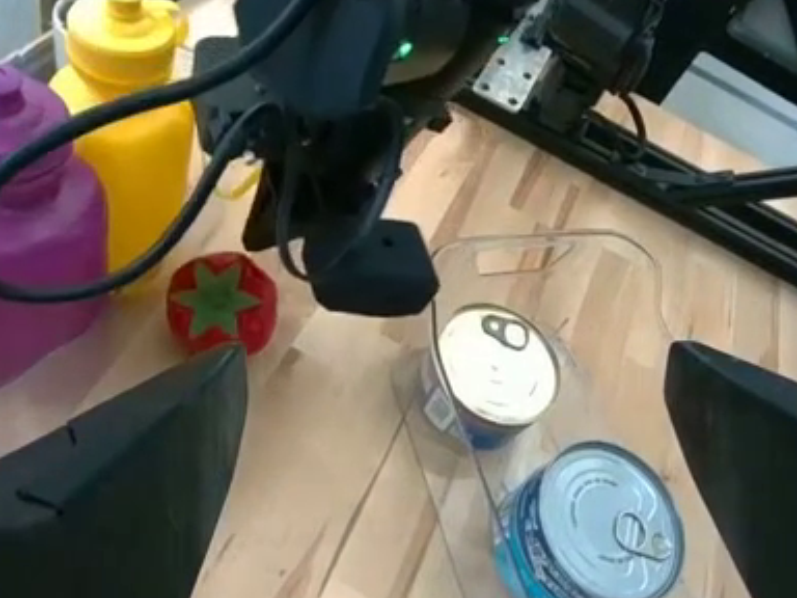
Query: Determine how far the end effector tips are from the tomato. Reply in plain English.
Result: 297 mm.
